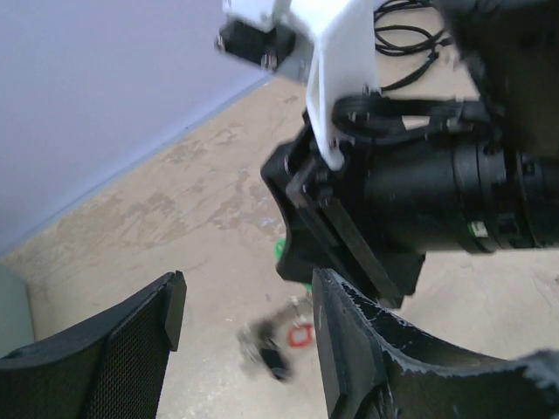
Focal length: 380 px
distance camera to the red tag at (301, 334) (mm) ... 419
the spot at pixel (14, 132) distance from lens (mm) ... 521
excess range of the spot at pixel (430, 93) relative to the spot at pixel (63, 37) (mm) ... 88
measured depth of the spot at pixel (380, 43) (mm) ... 646
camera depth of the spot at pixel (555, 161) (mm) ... 112
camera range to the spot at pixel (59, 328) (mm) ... 487
